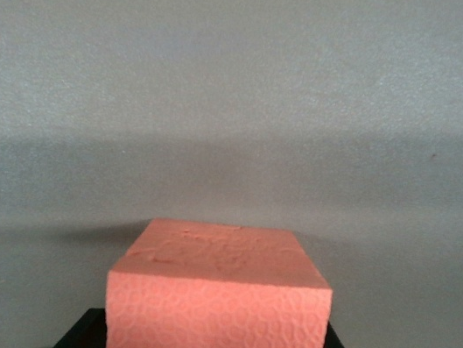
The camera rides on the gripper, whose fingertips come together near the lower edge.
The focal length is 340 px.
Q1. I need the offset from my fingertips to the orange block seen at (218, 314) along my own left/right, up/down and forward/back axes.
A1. Right 0.008 m, up 0.039 m, back 0.071 m.

